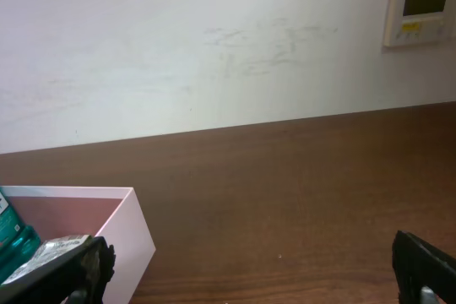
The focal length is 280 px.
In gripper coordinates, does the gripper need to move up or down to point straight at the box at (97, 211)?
Down
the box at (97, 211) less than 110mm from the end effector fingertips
No
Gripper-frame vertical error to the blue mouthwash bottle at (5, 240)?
141mm down
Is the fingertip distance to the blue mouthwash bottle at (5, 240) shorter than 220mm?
No
